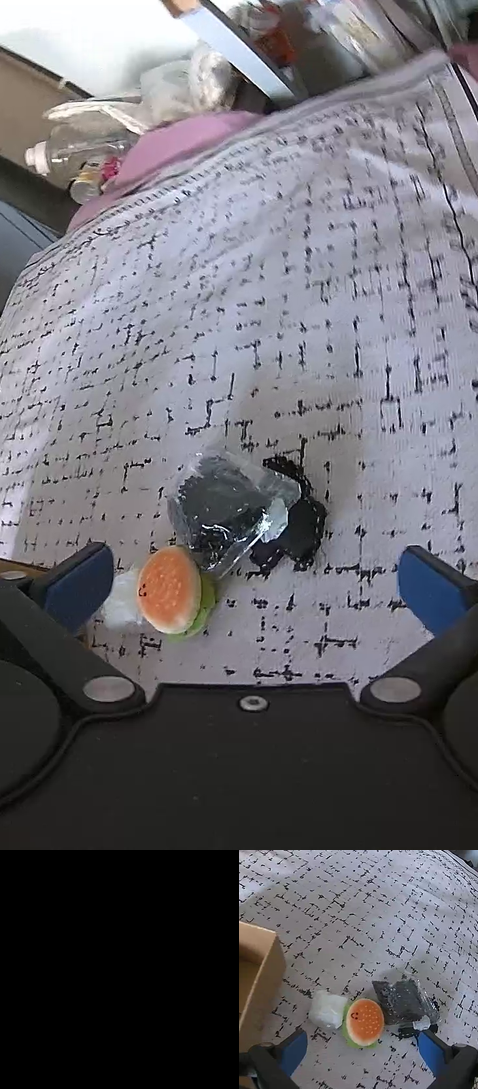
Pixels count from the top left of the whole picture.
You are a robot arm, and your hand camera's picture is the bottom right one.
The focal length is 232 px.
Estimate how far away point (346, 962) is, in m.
0.322
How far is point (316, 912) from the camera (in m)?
0.344
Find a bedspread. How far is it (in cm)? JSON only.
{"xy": [366, 895], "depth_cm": 38.7}
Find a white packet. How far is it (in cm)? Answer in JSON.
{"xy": [326, 1009], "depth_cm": 26.0}
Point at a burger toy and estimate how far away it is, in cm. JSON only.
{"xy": [365, 1026], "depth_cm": 26.2}
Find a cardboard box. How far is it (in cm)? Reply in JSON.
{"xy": [257, 985], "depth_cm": 19.3}
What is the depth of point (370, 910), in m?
0.371
